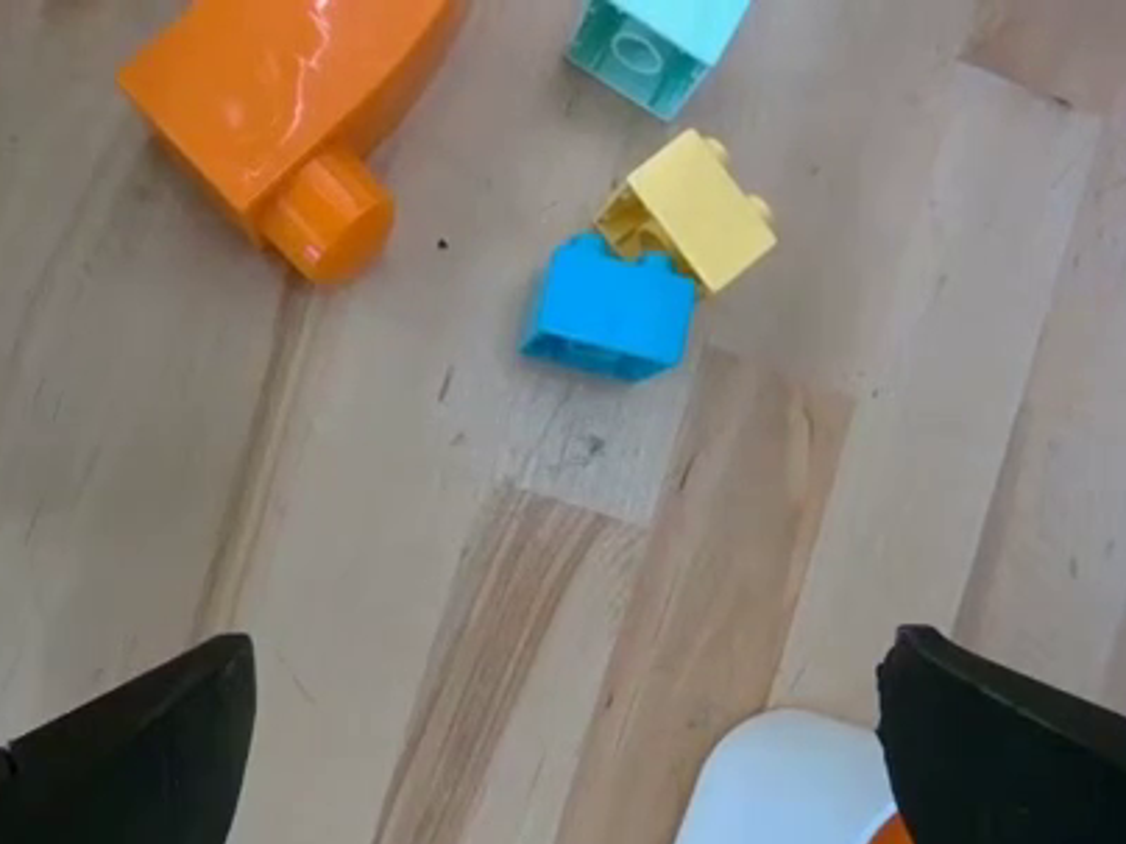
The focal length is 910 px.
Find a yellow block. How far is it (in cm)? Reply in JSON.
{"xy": [700, 207], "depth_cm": 19.4}
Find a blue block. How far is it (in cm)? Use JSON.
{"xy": [608, 307], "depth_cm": 19.2}
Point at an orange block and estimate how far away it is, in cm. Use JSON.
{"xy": [277, 112], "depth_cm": 18.3}
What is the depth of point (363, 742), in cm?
22.1
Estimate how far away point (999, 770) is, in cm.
8.3
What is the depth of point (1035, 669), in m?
0.239
